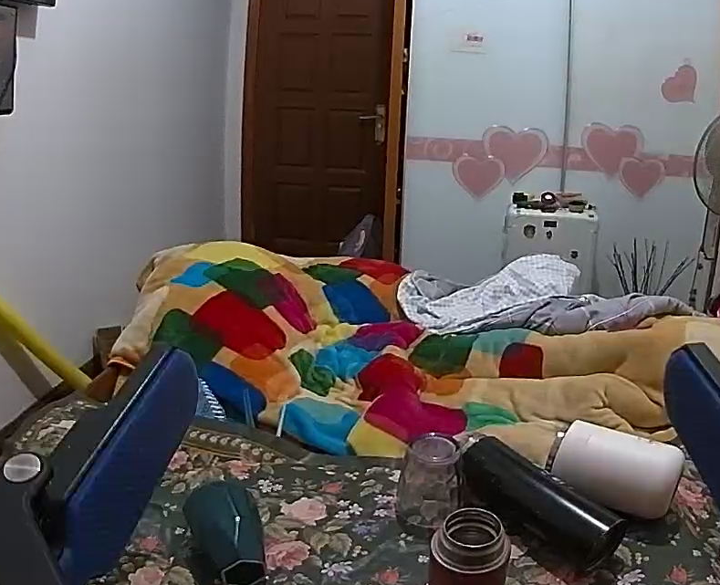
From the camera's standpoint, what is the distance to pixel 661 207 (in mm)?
2242

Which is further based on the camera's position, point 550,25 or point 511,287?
point 550,25

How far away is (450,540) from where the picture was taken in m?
0.380

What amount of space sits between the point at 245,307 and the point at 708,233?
5.990ft

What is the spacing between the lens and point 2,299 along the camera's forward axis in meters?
1.363

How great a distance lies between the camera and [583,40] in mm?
2101

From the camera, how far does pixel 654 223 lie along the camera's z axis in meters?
2.263

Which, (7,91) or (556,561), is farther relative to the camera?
(7,91)

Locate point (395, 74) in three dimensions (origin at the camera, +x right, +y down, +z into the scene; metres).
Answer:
(0.141, -0.923, 2.256)

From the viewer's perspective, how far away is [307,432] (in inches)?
34.18

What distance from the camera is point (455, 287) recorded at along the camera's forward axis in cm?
137.6

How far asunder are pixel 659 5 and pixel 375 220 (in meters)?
1.791

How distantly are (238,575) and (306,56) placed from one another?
289.9 cm

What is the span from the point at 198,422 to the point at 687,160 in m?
2.299

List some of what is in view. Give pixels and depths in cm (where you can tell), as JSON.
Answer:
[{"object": "black flask", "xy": [545, 501], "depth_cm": 49.8}, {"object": "clear glass", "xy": [428, 483]}, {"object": "white cup", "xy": [618, 466], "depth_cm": 51.4}, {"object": "dark green cup", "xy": [223, 533], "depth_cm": 46.8}, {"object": "patchwork quilt", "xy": [394, 350], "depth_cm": 109.3}, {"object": "red-brown flask", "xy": [467, 579], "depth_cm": 37.1}]

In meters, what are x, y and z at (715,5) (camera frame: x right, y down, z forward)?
(1.615, -1.258, 1.928)

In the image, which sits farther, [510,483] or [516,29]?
[516,29]

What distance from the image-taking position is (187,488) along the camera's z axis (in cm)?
61.7
